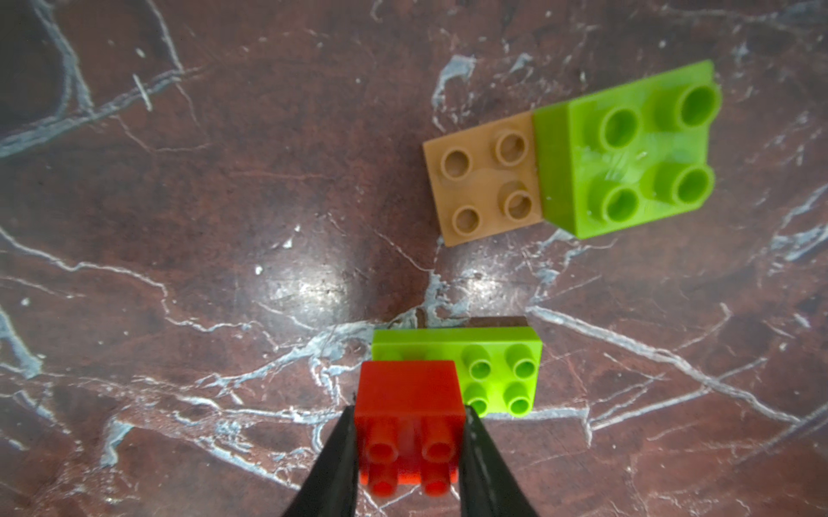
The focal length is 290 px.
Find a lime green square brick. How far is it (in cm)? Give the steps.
Position in the image: (625, 173)
Opposite edges: (613, 88), (651, 220)
Span in the image = √((651 − 613)² + (220 − 88)²) = 137 px
Physical span ≈ 3.2 cm
Distance = focal length × physical span ÷ span in the image = 290 × 3.2 ÷ 137 = 6.8 cm
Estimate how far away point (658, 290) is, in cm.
11.3
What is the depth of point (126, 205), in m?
0.10
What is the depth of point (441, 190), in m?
0.09
